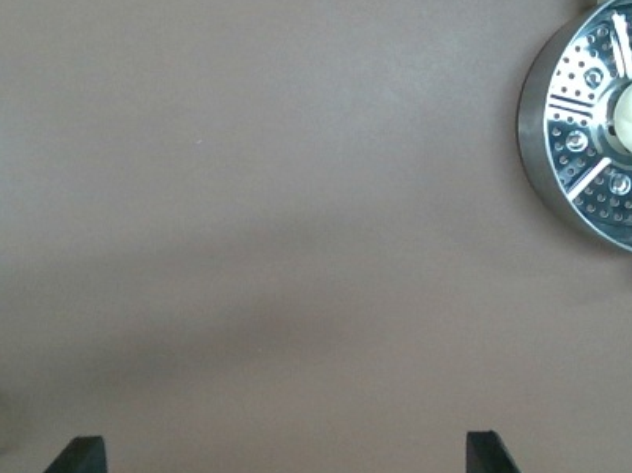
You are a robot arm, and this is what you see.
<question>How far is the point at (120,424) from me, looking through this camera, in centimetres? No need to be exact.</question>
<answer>Estimated at 64 centimetres.</answer>
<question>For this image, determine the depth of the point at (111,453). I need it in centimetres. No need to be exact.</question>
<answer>The camera is 65 centimetres from the point at (111,453).</answer>
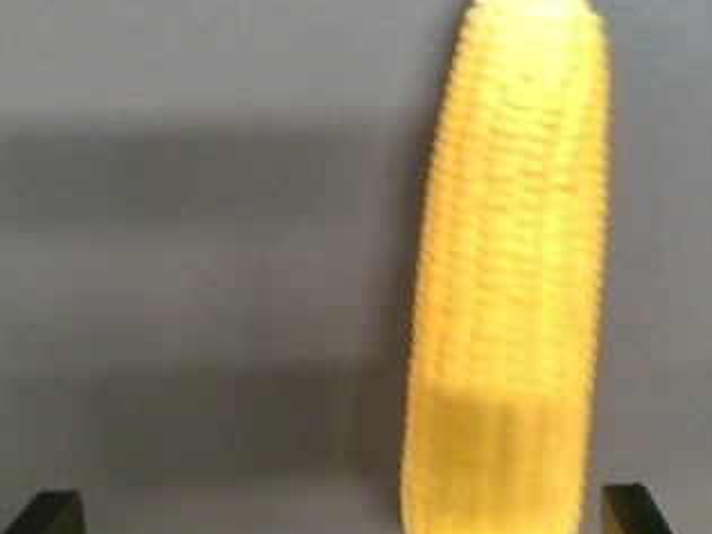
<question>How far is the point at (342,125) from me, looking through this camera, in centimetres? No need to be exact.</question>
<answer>Estimated at 25 centimetres.</answer>
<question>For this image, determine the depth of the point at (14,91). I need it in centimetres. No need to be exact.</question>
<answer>The camera is 25 centimetres from the point at (14,91).</answer>
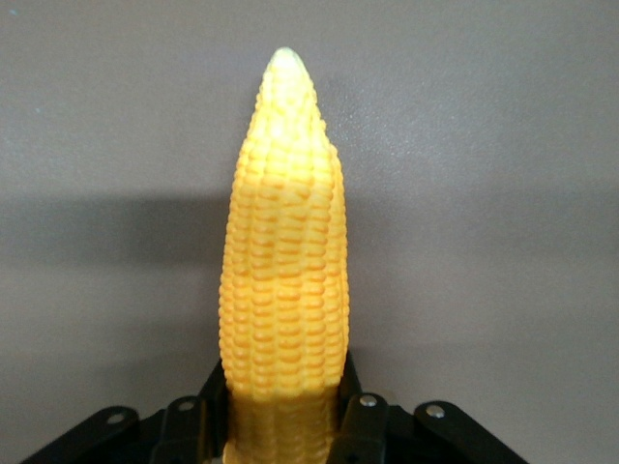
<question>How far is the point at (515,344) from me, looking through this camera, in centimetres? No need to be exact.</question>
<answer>Estimated at 16 centimetres.</answer>
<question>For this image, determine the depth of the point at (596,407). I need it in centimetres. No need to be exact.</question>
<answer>The camera is 17 centimetres from the point at (596,407).</answer>
